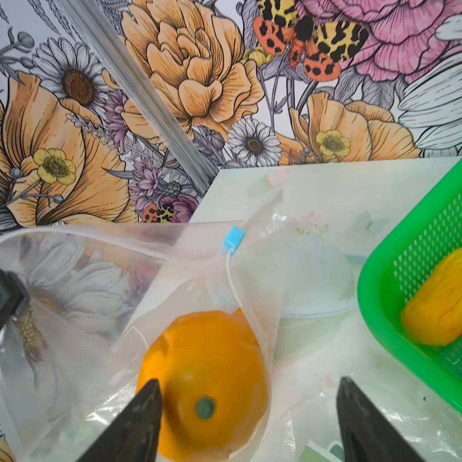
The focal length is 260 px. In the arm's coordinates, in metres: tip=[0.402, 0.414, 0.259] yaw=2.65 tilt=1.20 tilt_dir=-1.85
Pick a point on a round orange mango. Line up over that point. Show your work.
Round orange mango: pixel (206, 383)
Where the gripper would land: (256, 392)
Offset right in the image ~ -0.013 m
Offset up in the image ~ 0.001 m
Image right, in the arm's axes = (cos(yaw), sin(yaw)) = (cos(2.65), sin(2.65)) = (-0.882, 0.472)
Image up, in the arm's axes = (-sin(yaw), cos(yaw)) = (-0.472, -0.882)
Move = offset right * image right + offset up * image up = -0.013 * (-0.882, 0.472) + 0.001 * (-0.472, -0.882) = (0.011, -0.007) m
Target = tip + move = (0.402, 0.414) + (0.011, -0.007) = (0.413, 0.407) m
Length of the move = sqrt(0.011**2 + (-0.007)**2) = 0.013 m
Lined up before the move (within 0.02 m)? 0.013 < 0.02, so yes
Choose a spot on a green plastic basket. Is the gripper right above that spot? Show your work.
Green plastic basket: pixel (446, 224)
Where the gripper would land: (256, 392)
Offset right in the image ~ 0.143 m
Offset up in the image ~ 0.174 m
Image right, in the arm's axes = (cos(yaw), sin(yaw)) = (cos(2.65), sin(2.65)) = (-0.882, 0.472)
Image up, in the arm's axes = (-sin(yaw), cos(yaw)) = (-0.472, -0.882)
Move = offset right * image right + offset up * image up = 0.143 * (-0.882, 0.472) + 0.174 * (-0.472, -0.882) = (-0.208, -0.086) m
Target = tip + move = (0.402, 0.414) + (-0.208, -0.086) = (0.194, 0.328) m
Length of the move = sqrt((-0.208)**2 + (-0.086)**2) = 0.225 m
Lined up (within 0.02 m)? 0.225 >= 0.02, so no
